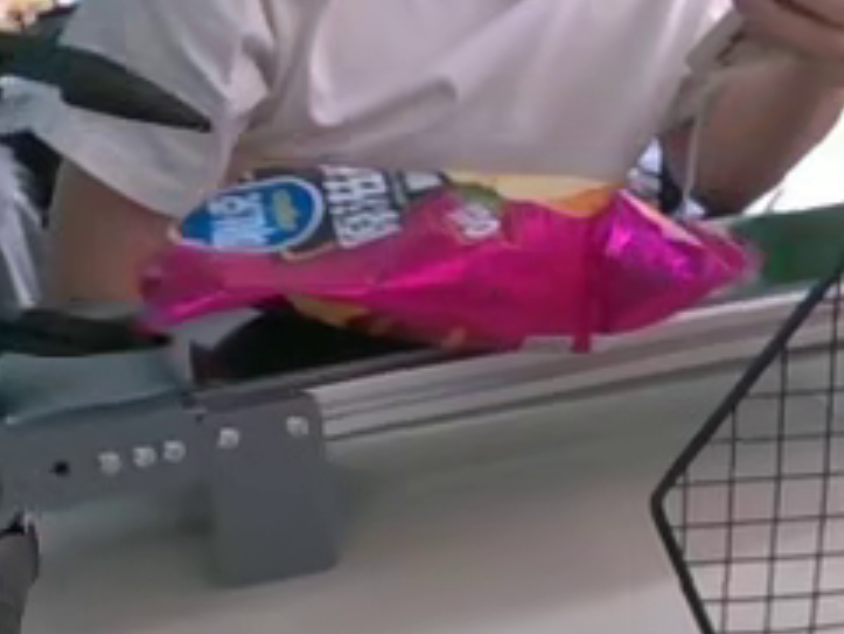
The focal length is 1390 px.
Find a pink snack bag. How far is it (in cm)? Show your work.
Pixel: (488, 260)
Edges: (171, 243), (738, 277)
Apparent size = √((738 - 171)² + (277 - 243)²) = 568 px
Real size ≈ 20.2 cm
Depth = focal length × real size / apparent size = 1390 × 20.2 / 568 = 49.4 cm
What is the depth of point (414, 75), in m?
0.809
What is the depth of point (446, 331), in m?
0.492
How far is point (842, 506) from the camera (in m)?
0.507
